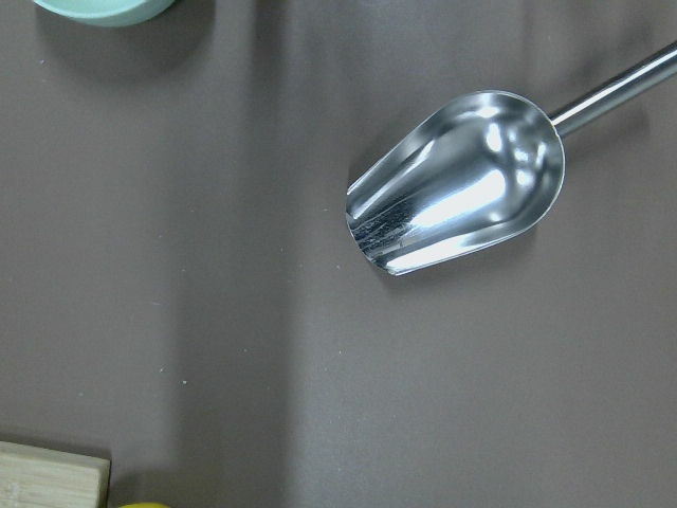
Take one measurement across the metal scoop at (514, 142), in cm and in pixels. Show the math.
Actual size ≈ 8.8 cm
Edges: (496, 91), (541, 218)
Apparent size = √((541 − 496)² + (218 − 91)²) = 135 px
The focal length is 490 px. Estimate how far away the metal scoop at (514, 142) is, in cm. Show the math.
Depth = focal length × actual size ÷ apparent size = 490 × 8.8 ÷ 135 = 31.9 cm
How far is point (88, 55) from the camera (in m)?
0.364
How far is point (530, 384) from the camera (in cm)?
35.9
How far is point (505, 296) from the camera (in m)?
0.359
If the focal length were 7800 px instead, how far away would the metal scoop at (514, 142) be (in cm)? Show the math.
Depth = focal length × actual size ÷ apparent size = 7800 × 8.8 ÷ 135 = 508.4 cm
